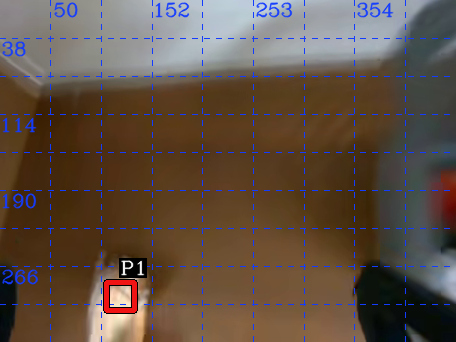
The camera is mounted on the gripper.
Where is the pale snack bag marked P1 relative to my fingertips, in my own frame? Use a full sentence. The move that takes the tool tip to the pale snack bag marked P1, in its own frame, is 12.3cm to the left, 31.8cm down and 27.8cm forward.
